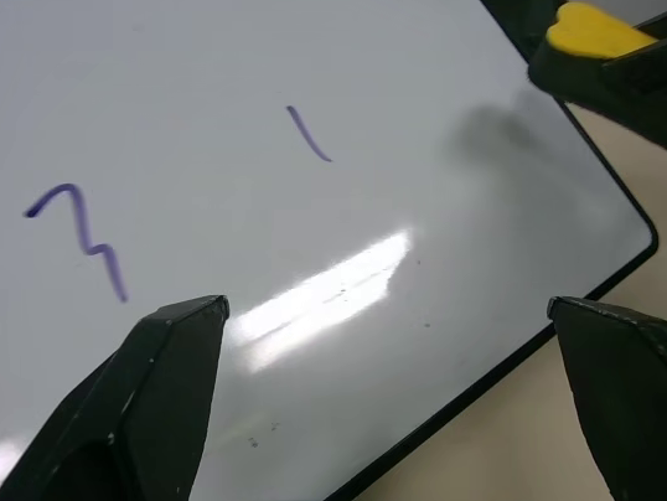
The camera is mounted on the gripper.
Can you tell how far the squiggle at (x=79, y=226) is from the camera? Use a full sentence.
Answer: From the viewpoint of this photo, the squiggle at (x=79, y=226) is 14.1 centimeters away.
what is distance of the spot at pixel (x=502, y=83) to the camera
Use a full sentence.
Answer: The spot at pixel (x=502, y=83) is at a depth of 23.6 centimeters.
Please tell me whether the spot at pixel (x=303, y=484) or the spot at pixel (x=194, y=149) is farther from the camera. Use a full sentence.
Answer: As for the spot at pixel (x=303, y=484) and the spot at pixel (x=194, y=149), the farther away is the spot at pixel (x=194, y=149).
